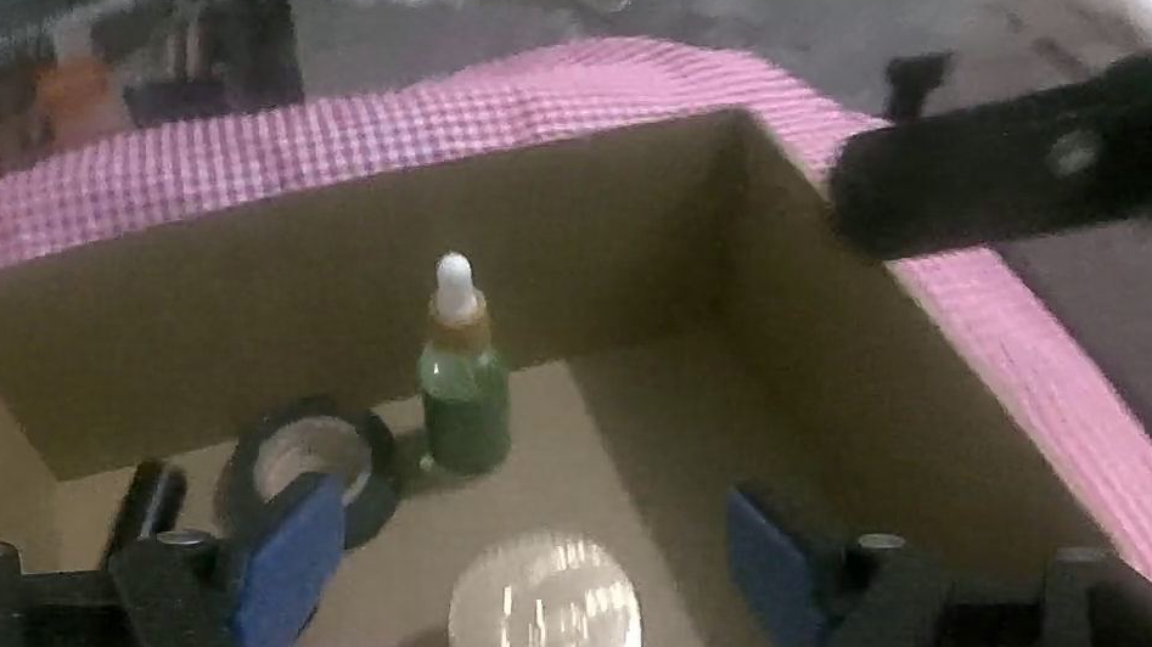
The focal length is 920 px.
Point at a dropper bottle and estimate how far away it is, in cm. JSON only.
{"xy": [460, 372], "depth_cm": 31.1}
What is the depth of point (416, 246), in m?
0.33
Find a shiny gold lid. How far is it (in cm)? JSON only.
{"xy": [541, 614], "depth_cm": 25.6}
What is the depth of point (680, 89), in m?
0.54
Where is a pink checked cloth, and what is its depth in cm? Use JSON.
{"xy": [183, 169], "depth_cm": 44.3}
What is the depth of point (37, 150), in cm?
104.5
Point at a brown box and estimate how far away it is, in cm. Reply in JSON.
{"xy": [690, 333], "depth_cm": 39.4}
